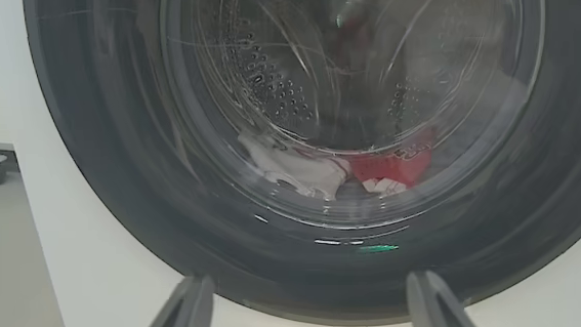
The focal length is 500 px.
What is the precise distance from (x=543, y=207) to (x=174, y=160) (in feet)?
0.891

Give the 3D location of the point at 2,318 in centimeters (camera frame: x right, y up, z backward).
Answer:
(-38.4, -20.8, -66.5)

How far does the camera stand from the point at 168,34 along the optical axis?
35.2 centimetres

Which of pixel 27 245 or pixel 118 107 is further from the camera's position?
pixel 27 245

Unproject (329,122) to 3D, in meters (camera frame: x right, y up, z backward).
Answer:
(0.034, 0.034, -0.434)

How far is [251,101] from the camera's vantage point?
16.33 inches

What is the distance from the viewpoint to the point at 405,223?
40.8 centimetres

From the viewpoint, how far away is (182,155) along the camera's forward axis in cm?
37.8

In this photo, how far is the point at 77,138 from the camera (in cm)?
36.8

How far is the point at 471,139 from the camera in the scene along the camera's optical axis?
1.265 ft

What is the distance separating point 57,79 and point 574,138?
355 millimetres

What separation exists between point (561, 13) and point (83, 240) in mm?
403

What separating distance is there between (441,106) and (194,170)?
19.7 centimetres

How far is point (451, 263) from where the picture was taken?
39.2 centimetres

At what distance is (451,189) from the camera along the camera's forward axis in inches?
15.63

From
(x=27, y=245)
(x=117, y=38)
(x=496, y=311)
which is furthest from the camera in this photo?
(x=27, y=245)

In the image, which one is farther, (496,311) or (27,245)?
(27,245)

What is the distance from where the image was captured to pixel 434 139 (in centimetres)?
40.2

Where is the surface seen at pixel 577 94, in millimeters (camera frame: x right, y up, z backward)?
(188, 44, -328)

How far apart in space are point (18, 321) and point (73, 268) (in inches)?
11.18

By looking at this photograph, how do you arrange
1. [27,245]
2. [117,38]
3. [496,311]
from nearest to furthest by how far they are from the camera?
[117,38]
[496,311]
[27,245]

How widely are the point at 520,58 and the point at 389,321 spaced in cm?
22.1
